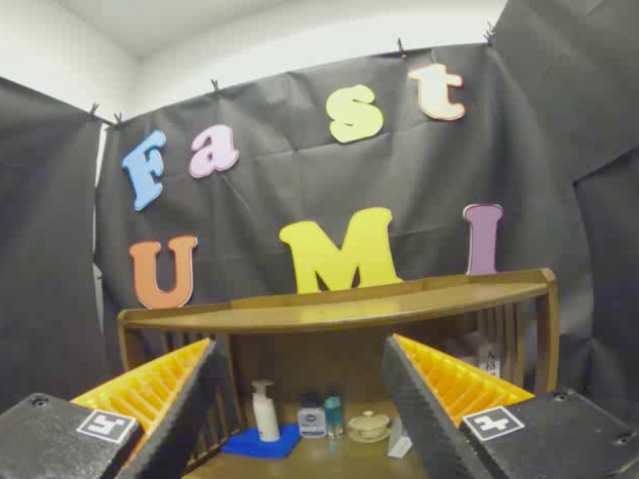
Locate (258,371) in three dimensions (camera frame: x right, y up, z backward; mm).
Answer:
(-130, -341, -690)

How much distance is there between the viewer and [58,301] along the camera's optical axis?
0.920 metres

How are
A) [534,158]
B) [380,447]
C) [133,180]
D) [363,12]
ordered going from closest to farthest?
1. [380,447]
2. [534,158]
3. [133,180]
4. [363,12]

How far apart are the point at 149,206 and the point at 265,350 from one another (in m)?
0.819

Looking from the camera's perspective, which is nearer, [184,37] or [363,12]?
[363,12]

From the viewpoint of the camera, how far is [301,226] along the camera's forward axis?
968mm

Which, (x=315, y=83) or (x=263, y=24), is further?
(x=263, y=24)

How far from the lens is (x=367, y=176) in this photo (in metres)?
0.954

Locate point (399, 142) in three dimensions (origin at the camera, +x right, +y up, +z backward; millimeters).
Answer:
(243, 330, -947)

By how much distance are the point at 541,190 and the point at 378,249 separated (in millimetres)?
530

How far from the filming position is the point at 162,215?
1131mm

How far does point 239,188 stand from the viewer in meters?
1.049

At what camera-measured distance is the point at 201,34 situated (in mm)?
2056

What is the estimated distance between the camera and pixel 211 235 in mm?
1058

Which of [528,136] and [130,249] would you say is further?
[130,249]

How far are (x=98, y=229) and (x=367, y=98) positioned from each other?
1.203 metres

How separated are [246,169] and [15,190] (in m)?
0.893

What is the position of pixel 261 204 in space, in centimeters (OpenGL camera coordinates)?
(-18.0, 12.2, -101.8)

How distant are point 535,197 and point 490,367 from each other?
2.106 ft

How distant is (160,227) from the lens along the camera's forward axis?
1127 mm

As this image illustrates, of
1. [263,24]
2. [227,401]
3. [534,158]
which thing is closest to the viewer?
[227,401]

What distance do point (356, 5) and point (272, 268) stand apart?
2.011m

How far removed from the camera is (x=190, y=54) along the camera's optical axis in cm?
203.4
